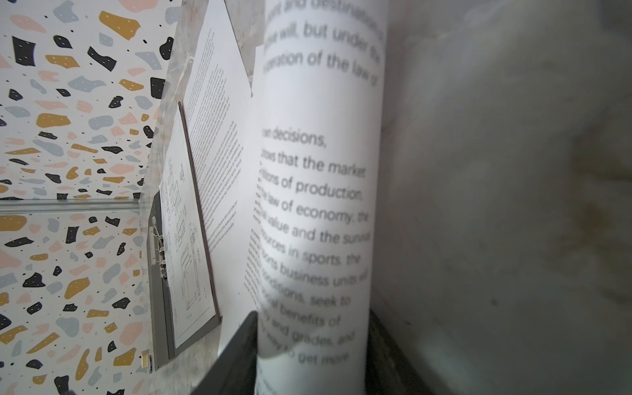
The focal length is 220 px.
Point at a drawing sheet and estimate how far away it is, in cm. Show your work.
Position in the image: (185, 254)
Opposite edges: (172, 132), (195, 331)
Size in the image = sqrt((195 - 172)^2 + (331 - 132)^2) = 200 px
True size: about 30.0 cm
Depth = focal length * true size / size in the image = 220 * 30.0 / 200 = 33.0 cm
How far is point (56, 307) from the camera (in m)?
0.636
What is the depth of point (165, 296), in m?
0.408
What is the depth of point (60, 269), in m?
0.670
